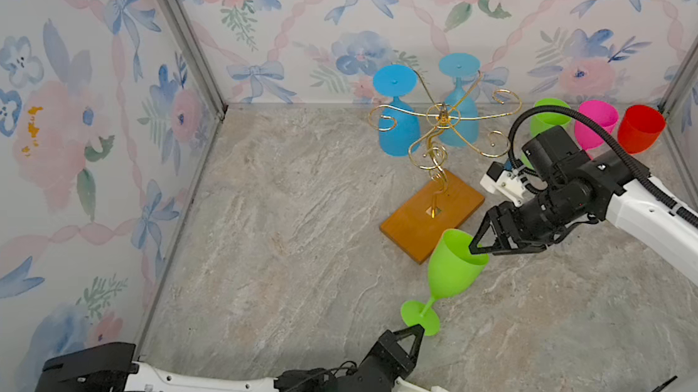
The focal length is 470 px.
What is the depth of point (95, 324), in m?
0.790
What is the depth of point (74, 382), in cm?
50.3
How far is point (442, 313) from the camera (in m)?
0.892
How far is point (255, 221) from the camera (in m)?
1.017
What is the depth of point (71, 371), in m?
0.507
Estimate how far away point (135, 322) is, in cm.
92.9
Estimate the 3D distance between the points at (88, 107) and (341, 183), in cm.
50.2
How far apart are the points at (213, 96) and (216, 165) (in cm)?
20.7
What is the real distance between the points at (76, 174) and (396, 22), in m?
0.682
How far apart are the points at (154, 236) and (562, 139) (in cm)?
84.7
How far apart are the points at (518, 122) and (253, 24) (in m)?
0.693
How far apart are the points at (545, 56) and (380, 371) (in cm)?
82.1
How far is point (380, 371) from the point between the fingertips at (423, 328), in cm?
11.8
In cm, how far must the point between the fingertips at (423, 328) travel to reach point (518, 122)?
37.2
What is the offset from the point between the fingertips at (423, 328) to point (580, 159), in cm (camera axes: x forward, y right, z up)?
-13.0, 21.5, 28.1
